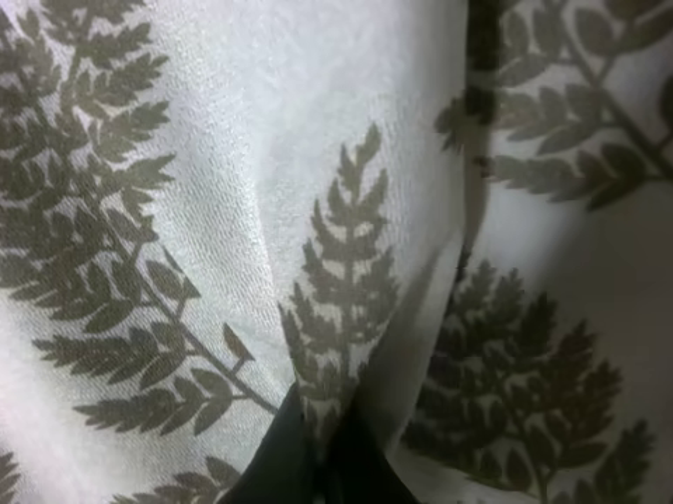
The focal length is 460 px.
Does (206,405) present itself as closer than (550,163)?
No

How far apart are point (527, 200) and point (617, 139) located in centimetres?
1.4

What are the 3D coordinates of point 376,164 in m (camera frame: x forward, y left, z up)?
(0.066, -0.006, 0.013)

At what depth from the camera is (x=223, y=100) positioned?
0.230 feet

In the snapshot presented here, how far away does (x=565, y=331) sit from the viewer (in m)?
0.071

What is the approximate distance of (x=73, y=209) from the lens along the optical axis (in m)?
0.079

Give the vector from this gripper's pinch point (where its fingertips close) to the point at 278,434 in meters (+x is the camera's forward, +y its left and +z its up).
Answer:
(-0.025, 0.005, 0.006)

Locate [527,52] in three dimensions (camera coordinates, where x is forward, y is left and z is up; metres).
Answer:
(0.061, -0.026, 0.027)

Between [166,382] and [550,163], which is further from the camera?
[166,382]

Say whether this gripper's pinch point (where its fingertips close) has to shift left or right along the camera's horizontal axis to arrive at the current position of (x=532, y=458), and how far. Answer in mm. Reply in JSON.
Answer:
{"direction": "right", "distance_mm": 37}

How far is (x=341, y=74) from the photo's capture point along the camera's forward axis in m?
0.063

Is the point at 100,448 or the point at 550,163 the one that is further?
the point at 100,448

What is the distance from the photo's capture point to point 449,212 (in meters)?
0.068

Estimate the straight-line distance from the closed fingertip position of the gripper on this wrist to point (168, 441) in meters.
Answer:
0.030

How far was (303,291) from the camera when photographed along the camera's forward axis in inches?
2.91

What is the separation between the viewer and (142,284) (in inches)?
3.22

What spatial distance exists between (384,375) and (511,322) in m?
0.022

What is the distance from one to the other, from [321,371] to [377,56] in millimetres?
49

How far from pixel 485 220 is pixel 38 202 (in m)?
0.076

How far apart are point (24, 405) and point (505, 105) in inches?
4.02

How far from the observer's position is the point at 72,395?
85 millimetres

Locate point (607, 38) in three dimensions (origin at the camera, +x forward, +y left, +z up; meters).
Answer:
(0.059, -0.035, 0.028)

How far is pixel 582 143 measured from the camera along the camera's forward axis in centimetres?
6.3

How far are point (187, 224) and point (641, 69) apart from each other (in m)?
0.070
